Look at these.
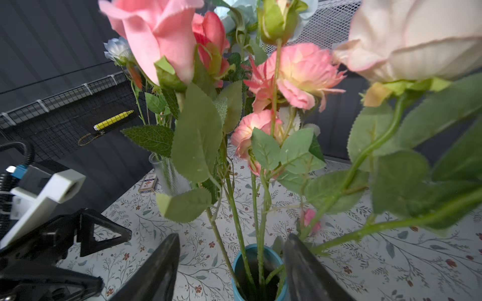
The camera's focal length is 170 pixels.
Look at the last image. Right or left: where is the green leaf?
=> left
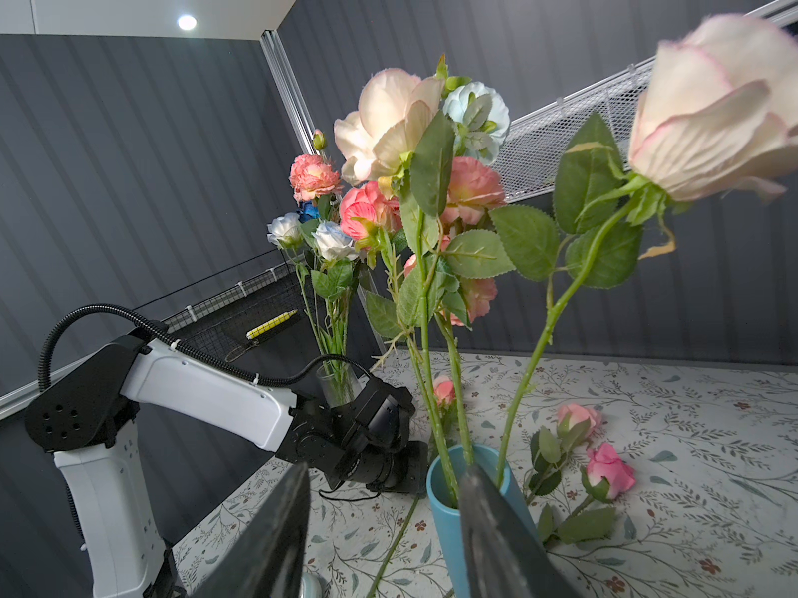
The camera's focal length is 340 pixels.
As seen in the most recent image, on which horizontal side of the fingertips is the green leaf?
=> right
